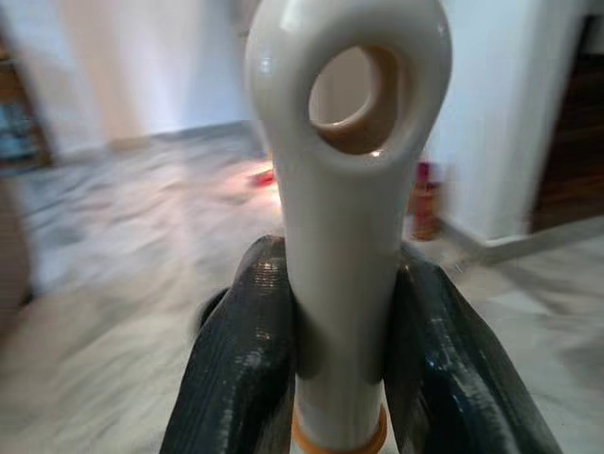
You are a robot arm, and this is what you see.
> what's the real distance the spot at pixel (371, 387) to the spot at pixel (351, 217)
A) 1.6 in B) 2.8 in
A)
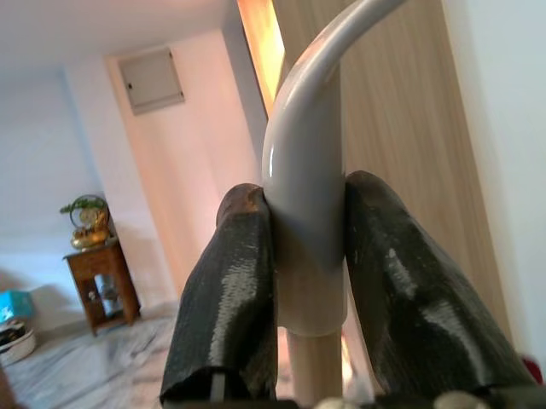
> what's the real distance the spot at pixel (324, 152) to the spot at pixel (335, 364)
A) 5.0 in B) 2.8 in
B)
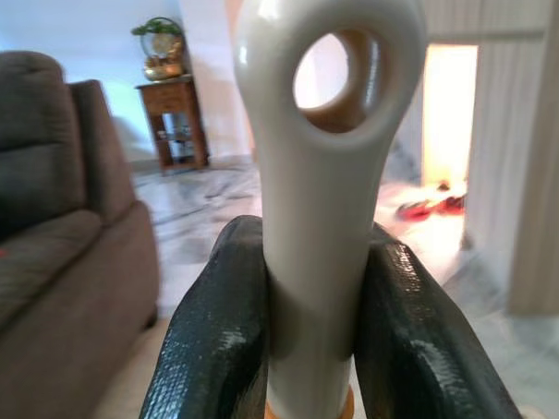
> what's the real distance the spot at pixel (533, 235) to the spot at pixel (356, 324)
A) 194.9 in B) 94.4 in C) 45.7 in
C)
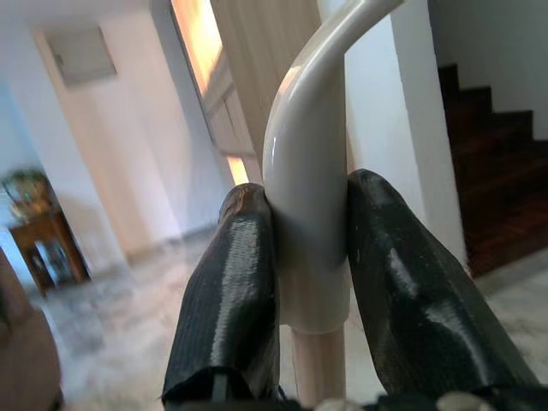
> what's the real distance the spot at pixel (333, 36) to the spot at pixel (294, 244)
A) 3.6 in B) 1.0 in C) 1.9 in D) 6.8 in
C)
